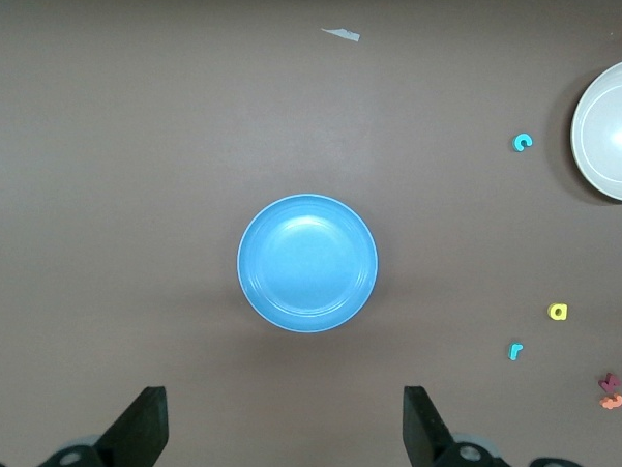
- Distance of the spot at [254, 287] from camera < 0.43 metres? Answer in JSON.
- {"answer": false}
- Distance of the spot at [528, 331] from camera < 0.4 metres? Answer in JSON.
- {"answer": false}
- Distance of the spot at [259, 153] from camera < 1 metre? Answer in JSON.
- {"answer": true}
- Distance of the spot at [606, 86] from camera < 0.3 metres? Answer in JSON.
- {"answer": false}
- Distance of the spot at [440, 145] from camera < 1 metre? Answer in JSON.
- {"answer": true}
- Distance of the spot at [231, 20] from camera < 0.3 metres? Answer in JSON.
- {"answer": false}
